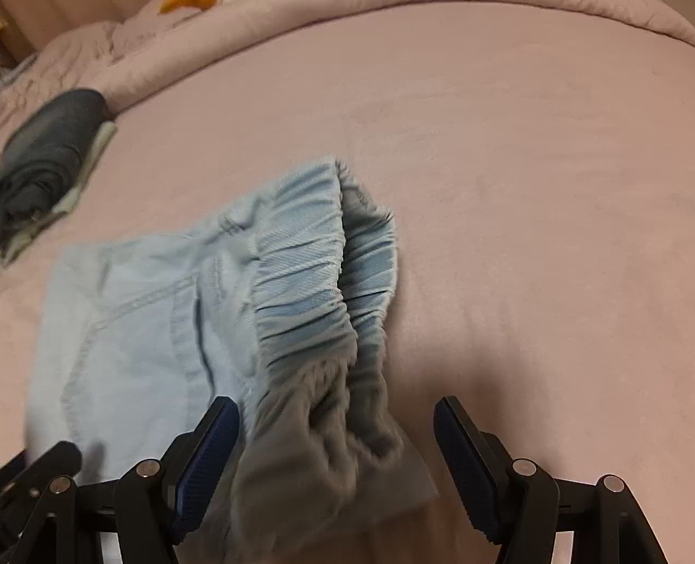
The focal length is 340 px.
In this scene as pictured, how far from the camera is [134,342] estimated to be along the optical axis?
158 mm

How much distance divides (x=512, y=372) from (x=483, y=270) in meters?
0.050

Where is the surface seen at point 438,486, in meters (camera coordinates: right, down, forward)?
(0.036, 0.078, 0.108)

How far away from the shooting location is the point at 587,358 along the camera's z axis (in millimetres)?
117

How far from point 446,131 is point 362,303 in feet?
0.461

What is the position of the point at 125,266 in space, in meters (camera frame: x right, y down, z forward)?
(-0.138, -0.013, 0.177)

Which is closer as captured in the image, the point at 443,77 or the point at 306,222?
the point at 306,222

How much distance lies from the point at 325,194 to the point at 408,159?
3.81 inches

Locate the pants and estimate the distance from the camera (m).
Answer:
(134,321), 0.162 m

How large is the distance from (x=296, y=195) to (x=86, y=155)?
43.2cm

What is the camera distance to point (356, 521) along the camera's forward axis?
4.11 inches

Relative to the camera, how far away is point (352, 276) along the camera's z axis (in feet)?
0.470

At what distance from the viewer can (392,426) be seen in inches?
4.59

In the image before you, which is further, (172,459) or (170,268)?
(170,268)

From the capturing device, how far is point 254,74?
33.0 cm

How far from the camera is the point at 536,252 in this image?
0.481ft

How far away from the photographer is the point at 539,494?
0.187ft

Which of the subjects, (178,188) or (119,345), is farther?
(178,188)
